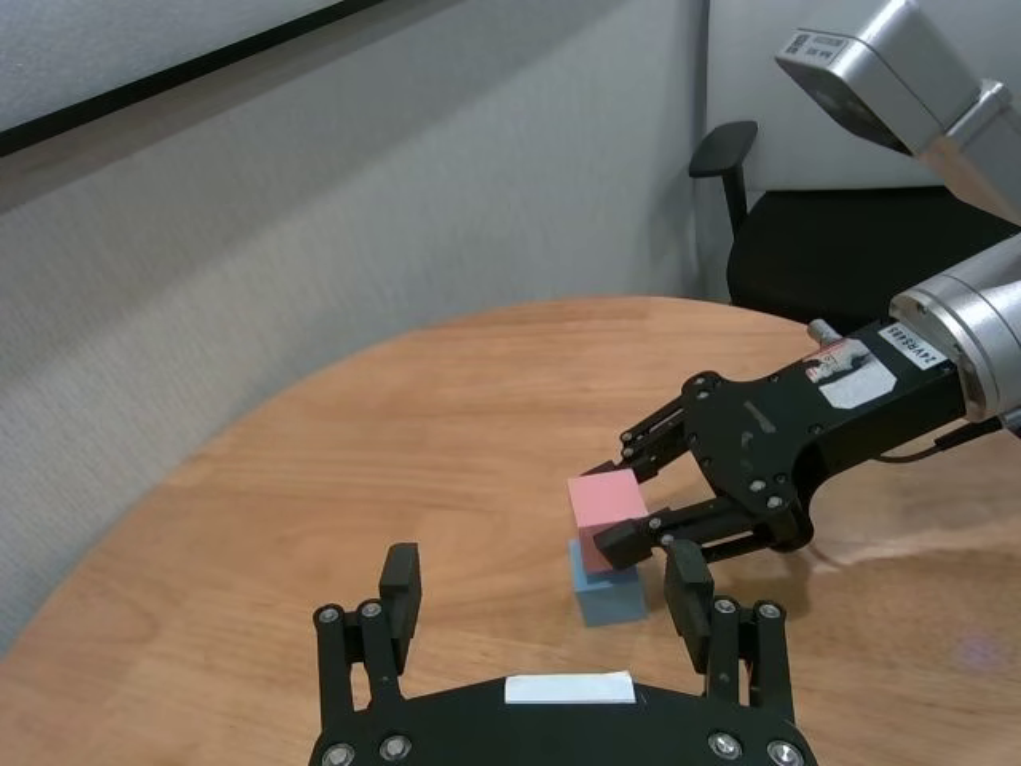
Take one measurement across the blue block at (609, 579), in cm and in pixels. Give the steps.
Actual size ~ 3.0 cm
Endpoints: (572, 585), (639, 575)
Apparent size = sqrt((639 - 572)**2 + (585 - 575)**2) = 68 px
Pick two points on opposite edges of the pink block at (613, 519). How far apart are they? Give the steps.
Actual size ~ 2.8 cm
Endpoints: (579, 527), (646, 513)
Apparent size = sqrt((646 - 579)**2 + (527 - 513)**2) = 68 px
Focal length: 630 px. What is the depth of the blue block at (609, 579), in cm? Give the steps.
Depth = focal length * actual size / apparent size = 630 * 3.0 / 68 = 27.8 cm
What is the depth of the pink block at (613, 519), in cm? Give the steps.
Depth = focal length * actual size / apparent size = 630 * 2.8 / 68 = 25.9 cm
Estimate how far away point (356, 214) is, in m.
0.603
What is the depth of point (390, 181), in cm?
63.1
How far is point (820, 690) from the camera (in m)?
0.252
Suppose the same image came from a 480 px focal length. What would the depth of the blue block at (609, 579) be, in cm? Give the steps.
Depth = focal length * actual size / apparent size = 480 * 3.0 / 68 = 21.2 cm
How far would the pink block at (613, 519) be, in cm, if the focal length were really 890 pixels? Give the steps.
Depth = focal length * actual size / apparent size = 890 * 2.8 / 68 = 36.6 cm
